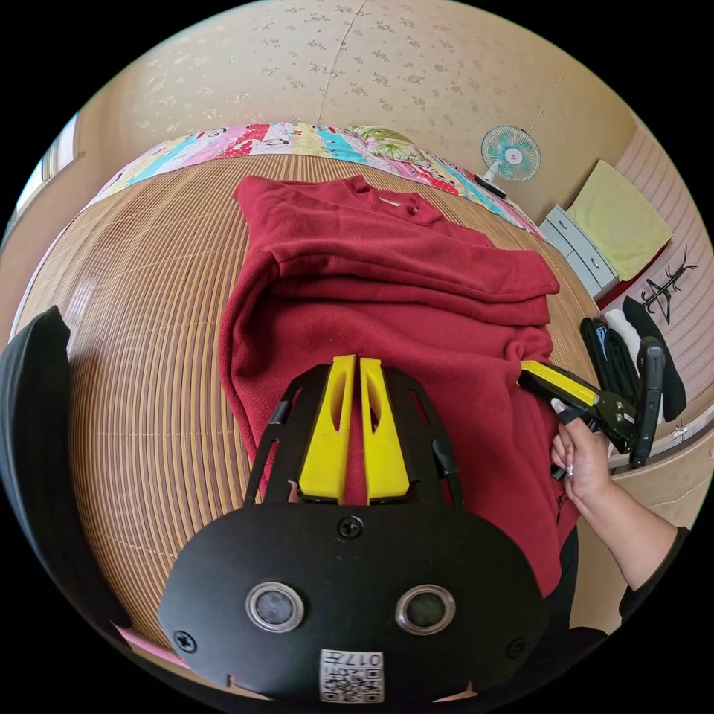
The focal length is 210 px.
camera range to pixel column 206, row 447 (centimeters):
12.5
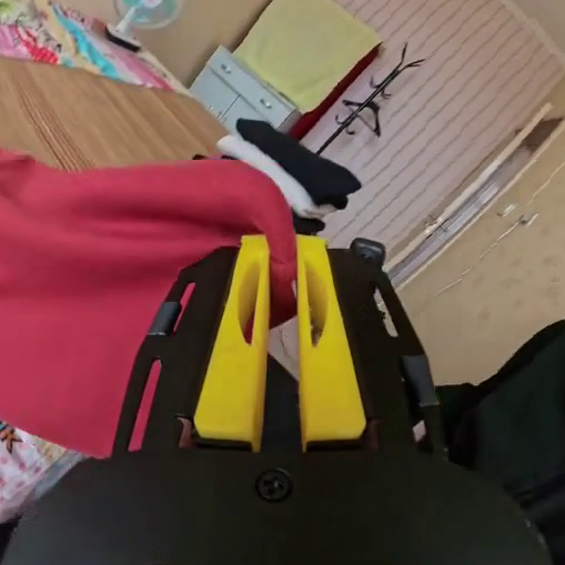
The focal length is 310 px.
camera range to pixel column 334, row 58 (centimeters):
213.1
